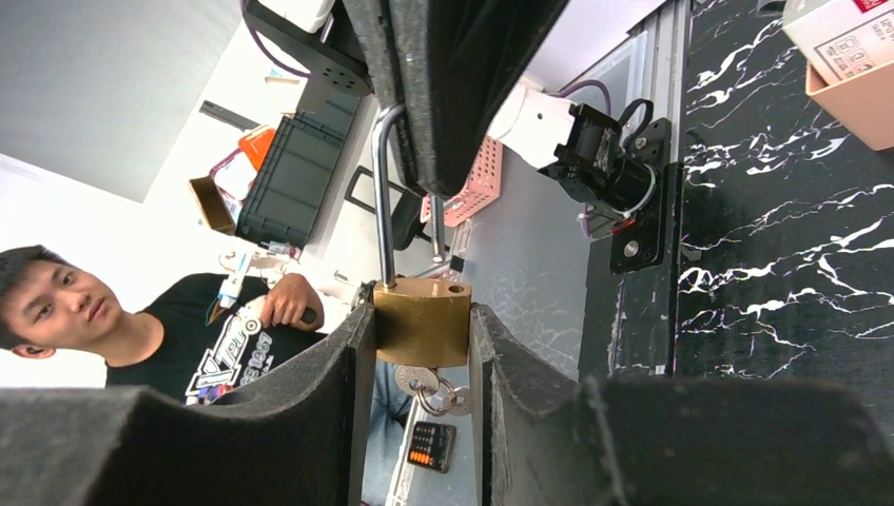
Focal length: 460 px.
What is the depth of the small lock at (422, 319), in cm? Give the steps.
Physical span ≈ 2.8 cm
Endpoints: (422, 278), (422, 366)
Apparent span = 366 − 278 = 88 px
Depth = focal length × physical span ÷ apparent span = 460 × 2.8 ÷ 88 = 14.6 cm
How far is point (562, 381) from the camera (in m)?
0.08
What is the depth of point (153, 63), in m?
2.29
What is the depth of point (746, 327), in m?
0.39
